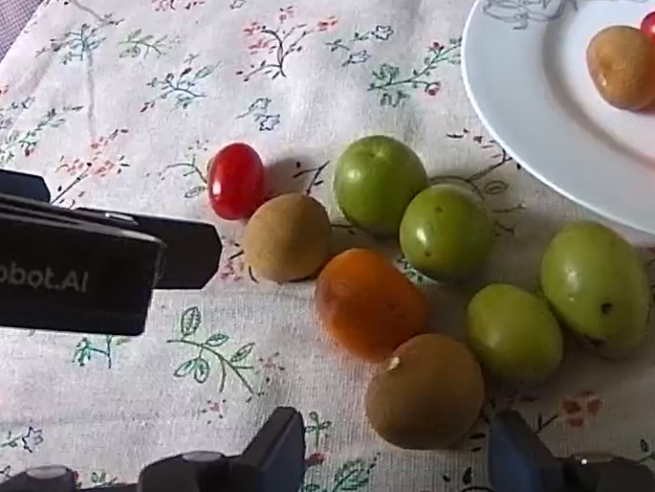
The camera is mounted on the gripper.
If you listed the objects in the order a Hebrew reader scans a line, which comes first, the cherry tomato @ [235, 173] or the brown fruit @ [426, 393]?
the brown fruit
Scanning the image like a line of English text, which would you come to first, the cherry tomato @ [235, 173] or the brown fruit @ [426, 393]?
the cherry tomato
